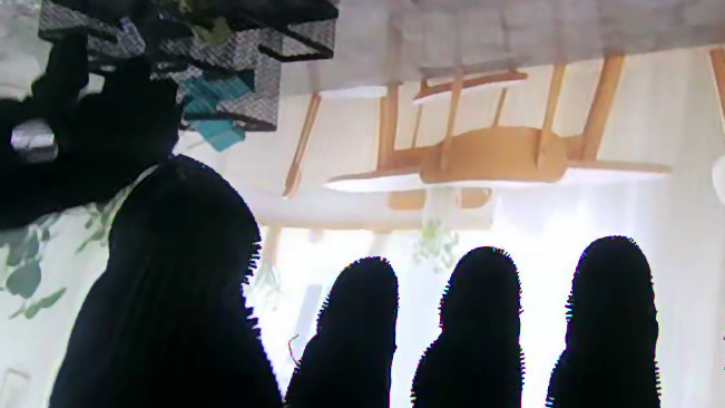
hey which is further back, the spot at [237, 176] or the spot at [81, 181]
The spot at [237, 176].
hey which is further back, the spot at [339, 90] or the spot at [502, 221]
The spot at [339, 90].
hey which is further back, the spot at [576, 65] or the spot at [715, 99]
The spot at [576, 65].
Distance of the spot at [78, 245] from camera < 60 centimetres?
No.
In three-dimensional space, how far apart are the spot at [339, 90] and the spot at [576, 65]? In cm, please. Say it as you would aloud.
Thirty-two centimetres.
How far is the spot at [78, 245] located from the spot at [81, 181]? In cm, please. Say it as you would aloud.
Eighty-two centimetres.
